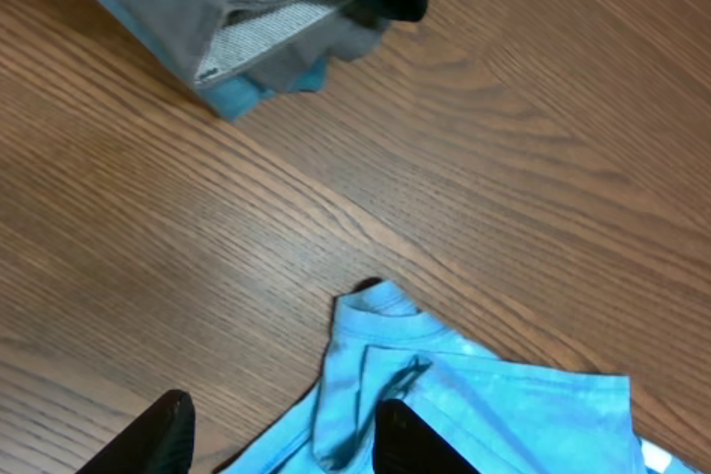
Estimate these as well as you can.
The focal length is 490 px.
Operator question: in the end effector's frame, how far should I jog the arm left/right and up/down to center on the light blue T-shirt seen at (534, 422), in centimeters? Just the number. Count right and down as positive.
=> 16.5, 17.7
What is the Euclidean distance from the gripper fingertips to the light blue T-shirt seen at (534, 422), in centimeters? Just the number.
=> 29.5
